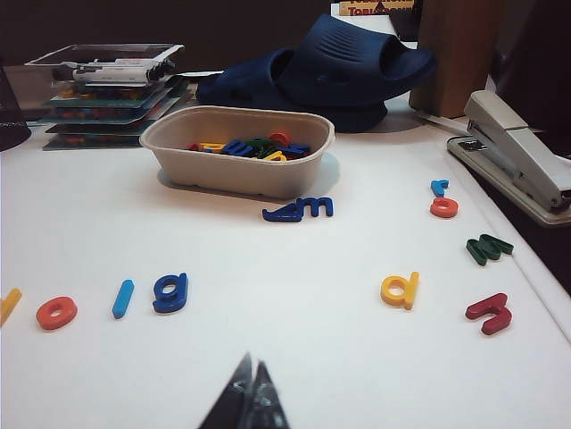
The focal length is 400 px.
Question: Could you estimate how far the stapler is from the camera? A rough figure will do.
Answer: Looks like 14 inches.

Question: Work out how far the spot at pixel (72, 19) is from the camera's viewpoint. A rough figure will do.
Answer: 24 inches or so.

